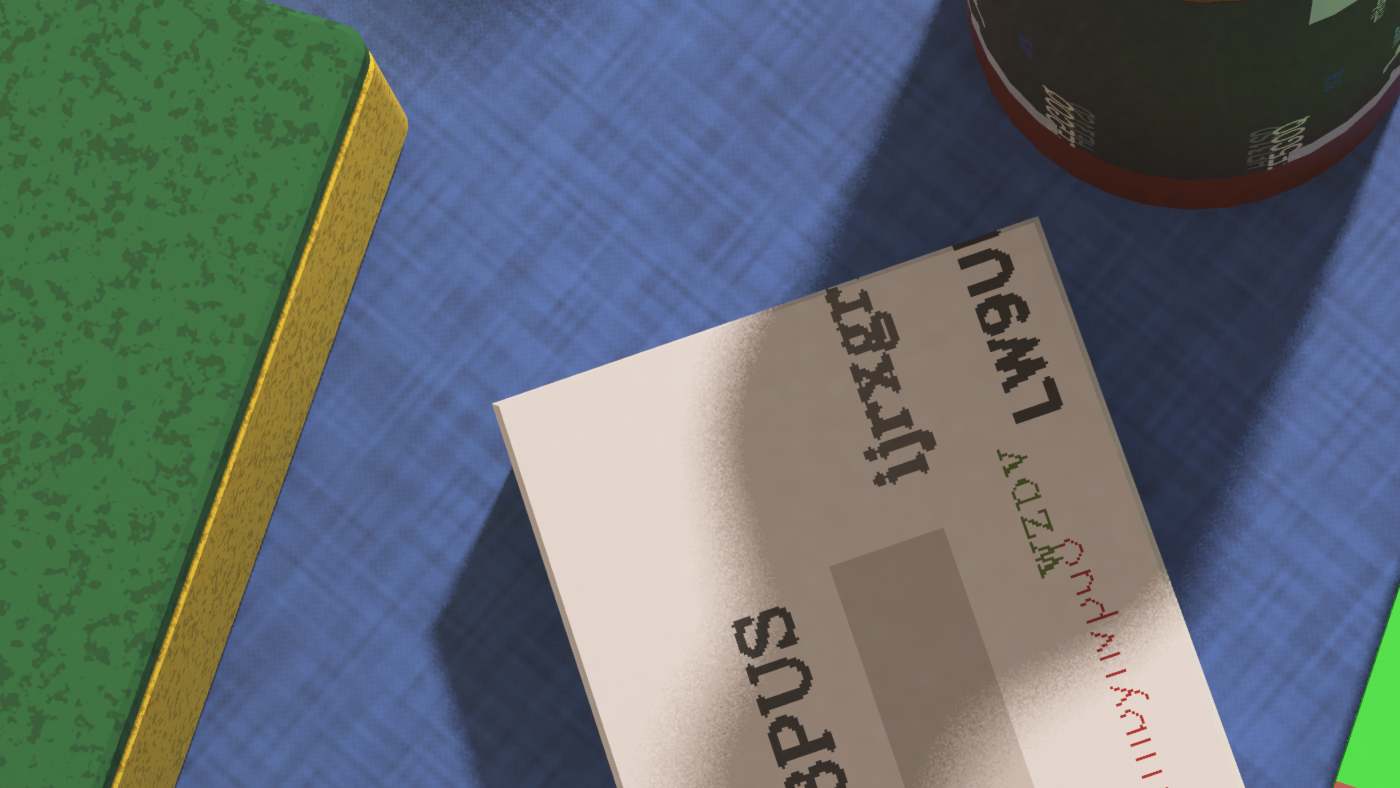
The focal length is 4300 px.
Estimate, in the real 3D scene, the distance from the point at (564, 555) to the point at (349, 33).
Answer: About 7.1 centimeters apart.
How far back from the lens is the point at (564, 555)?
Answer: Maybe 52.6 centimeters.
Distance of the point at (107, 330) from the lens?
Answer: About 52.9 centimeters.
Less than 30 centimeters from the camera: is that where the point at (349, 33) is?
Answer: no
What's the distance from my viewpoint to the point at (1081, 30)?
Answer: Depth: 49.5 centimeters.
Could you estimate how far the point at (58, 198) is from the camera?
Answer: Depth: 53.3 centimeters.
